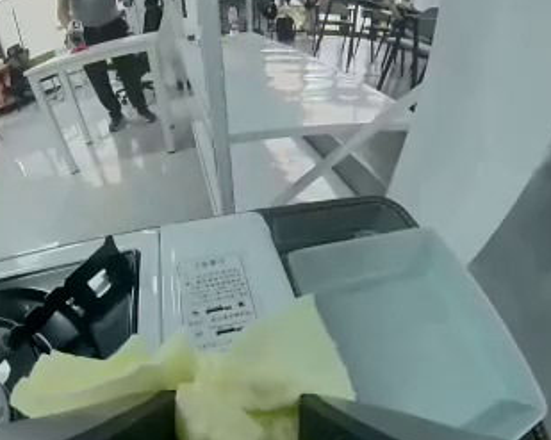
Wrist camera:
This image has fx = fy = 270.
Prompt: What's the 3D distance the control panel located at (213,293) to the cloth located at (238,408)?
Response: Around 6.8 cm.

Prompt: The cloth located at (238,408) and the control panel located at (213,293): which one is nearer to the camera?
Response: The cloth.

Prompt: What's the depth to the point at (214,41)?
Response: Around 42.1 cm.

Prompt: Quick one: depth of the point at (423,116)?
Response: Around 57.2 cm.

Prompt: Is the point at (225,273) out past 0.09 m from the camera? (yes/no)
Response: Yes.

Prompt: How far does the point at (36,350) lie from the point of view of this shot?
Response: Around 10.1 cm.

